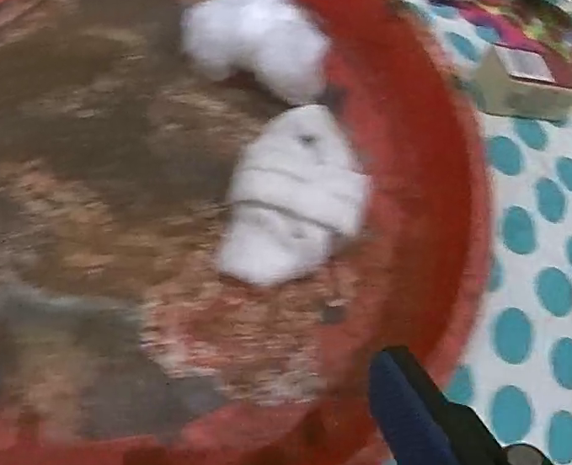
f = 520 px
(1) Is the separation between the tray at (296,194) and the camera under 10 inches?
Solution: yes
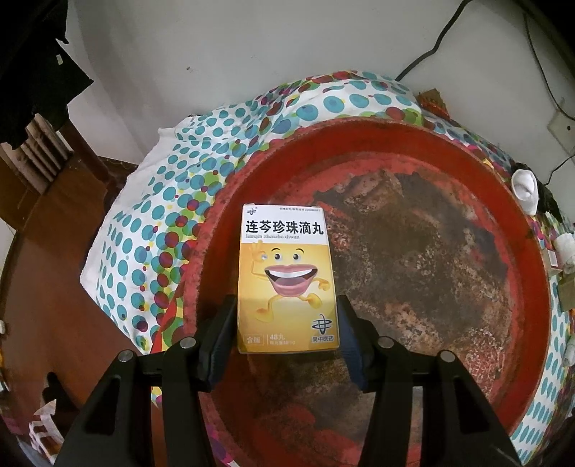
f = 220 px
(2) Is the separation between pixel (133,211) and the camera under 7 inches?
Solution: no
